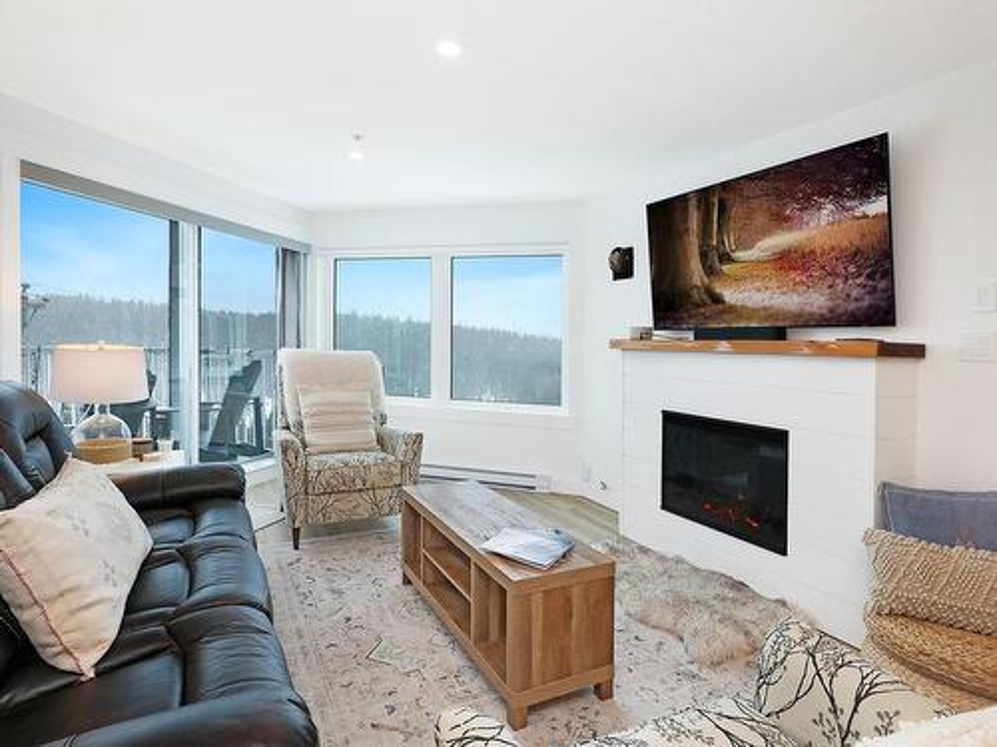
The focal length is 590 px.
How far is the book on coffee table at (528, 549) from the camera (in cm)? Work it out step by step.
Opposite edges: (490, 537), (563, 559)
Real size: about 25.9 cm
Apparent size = sqrt((563 - 490)^2 + (559 - 537)^2) = 76 px
Distance = focal length * real size / apparent size = 590 * 25.9 / 76 = 201.1 cm
